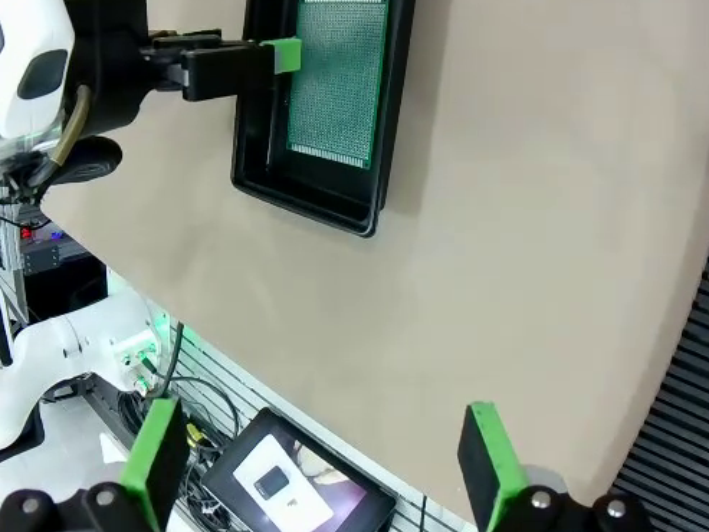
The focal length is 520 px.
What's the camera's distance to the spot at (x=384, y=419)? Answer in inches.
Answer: Seen from the camera, the spot at (x=384, y=419) lies at a depth of 15.7 in.
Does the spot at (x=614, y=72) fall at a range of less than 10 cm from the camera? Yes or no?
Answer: No.
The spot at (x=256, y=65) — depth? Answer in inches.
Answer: From the viewpoint of this photo, the spot at (x=256, y=65) is 11.5 in away.
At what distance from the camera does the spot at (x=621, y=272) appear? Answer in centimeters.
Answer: From where the picture was taken, the spot at (x=621, y=272) is about 26.1 cm away.
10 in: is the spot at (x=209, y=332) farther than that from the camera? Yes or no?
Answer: Yes.
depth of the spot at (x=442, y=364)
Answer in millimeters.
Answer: The distance between the lens and the spot at (x=442, y=364) is 353 mm.
